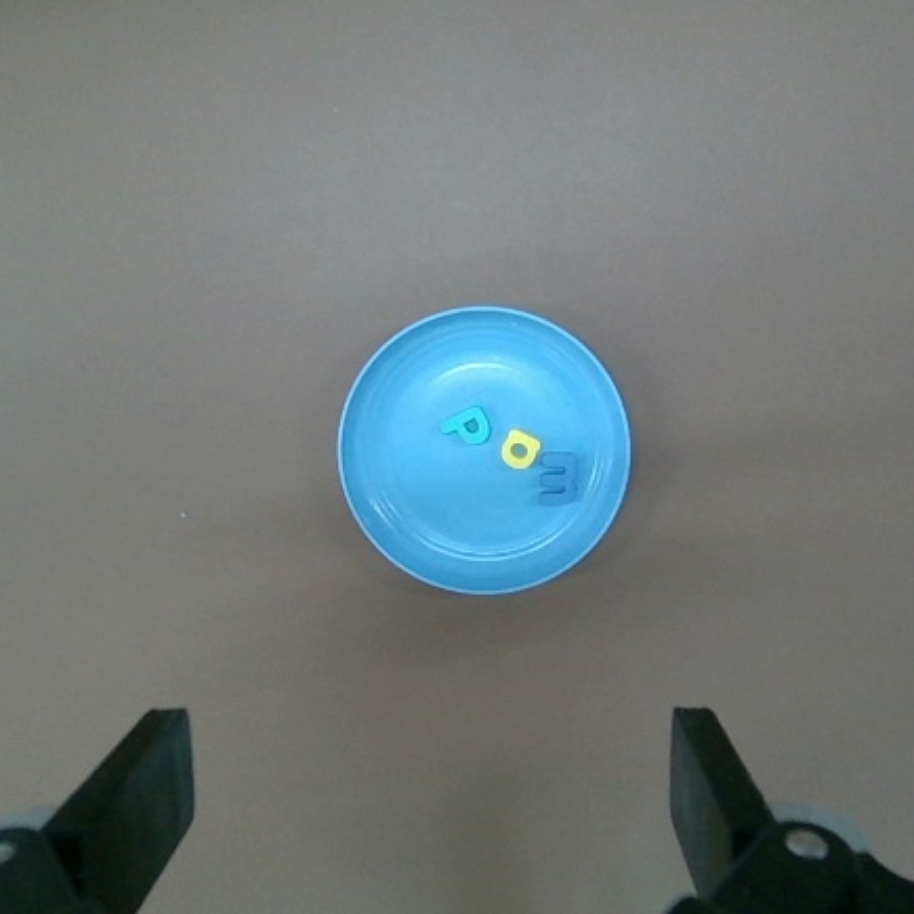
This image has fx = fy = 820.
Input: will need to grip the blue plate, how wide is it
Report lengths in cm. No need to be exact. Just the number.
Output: 20
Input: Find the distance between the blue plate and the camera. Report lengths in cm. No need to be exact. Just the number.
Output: 57
